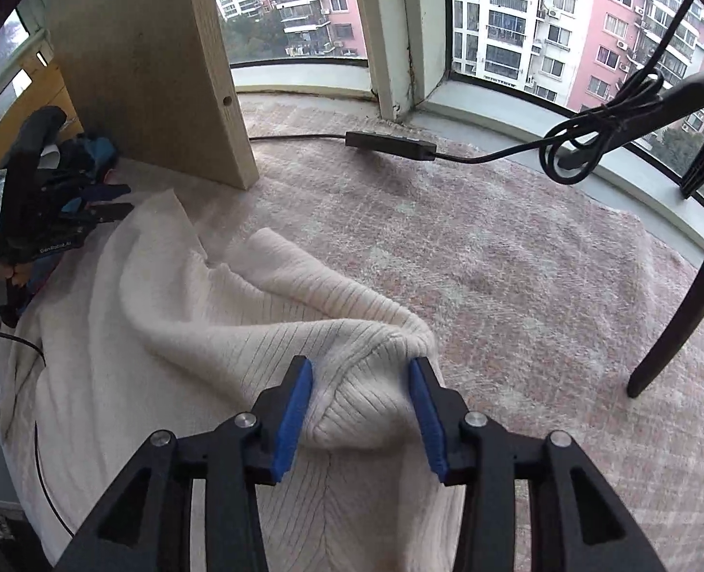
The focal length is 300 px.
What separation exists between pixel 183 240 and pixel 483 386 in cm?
22.3

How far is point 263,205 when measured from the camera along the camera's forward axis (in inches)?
8.20

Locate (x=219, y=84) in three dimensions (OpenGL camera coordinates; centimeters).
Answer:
(-8.0, 12.1, -13.5)

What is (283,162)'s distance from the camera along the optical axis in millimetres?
226

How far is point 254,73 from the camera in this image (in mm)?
288

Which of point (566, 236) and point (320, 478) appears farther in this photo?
point (566, 236)

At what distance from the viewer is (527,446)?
0.216 feet

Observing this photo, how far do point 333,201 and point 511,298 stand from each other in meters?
0.13

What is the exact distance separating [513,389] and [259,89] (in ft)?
1.23

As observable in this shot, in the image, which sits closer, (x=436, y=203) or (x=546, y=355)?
(x=546, y=355)

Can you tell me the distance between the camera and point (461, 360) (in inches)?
5.59

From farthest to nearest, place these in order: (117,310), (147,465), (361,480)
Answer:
(117,310) > (361,480) > (147,465)

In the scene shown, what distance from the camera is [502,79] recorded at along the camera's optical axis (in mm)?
182

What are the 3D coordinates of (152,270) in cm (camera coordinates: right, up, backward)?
(-14.8, 1.2, -18.5)

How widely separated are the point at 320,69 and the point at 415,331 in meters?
0.29

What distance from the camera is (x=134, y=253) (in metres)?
0.19

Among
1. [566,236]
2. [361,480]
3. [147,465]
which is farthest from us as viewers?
[566,236]

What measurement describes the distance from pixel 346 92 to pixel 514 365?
0.27 meters

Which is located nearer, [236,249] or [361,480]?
[361,480]

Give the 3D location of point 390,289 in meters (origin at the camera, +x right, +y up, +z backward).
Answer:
(0.022, -0.002, -0.165)

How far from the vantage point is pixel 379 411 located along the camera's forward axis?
110mm

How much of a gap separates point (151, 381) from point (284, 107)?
0.28 meters

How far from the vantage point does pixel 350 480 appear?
12.1 cm
